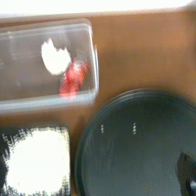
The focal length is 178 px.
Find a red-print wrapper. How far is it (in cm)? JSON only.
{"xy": [72, 80], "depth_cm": 48.0}
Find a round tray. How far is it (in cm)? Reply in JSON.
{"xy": [156, 142], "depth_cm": 42.1}
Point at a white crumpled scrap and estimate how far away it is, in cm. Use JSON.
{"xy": [55, 56], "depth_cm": 47.5}
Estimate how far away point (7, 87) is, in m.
0.488
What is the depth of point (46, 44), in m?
0.471
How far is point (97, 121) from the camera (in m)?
0.438
